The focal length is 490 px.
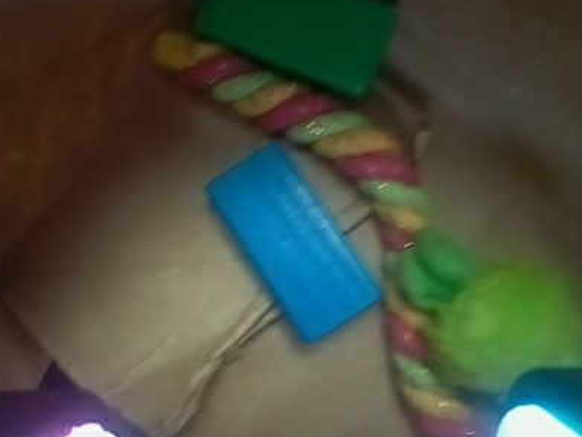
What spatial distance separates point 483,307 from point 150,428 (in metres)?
0.12

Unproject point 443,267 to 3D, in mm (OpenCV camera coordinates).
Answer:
(46, 15, 147)

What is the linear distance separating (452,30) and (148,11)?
100 millimetres

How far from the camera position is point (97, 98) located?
180 mm

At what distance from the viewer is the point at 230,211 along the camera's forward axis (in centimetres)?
16.4

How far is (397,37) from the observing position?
0.17m

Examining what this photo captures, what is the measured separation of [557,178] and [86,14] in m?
0.17

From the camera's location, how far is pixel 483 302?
137 mm

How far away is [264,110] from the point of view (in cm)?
17.0

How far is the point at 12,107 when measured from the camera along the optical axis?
0.524ft

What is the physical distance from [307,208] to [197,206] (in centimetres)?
4.5

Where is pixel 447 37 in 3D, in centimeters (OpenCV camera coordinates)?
(5.1, -5.9, 16.1)

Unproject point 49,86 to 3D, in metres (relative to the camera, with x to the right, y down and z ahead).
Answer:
(-0.082, -0.045, 0.164)

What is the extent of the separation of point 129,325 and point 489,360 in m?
0.12

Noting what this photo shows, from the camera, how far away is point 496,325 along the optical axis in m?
0.13

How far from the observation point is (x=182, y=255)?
0.18m

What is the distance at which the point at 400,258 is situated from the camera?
0.531ft

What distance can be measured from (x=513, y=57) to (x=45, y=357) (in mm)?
188
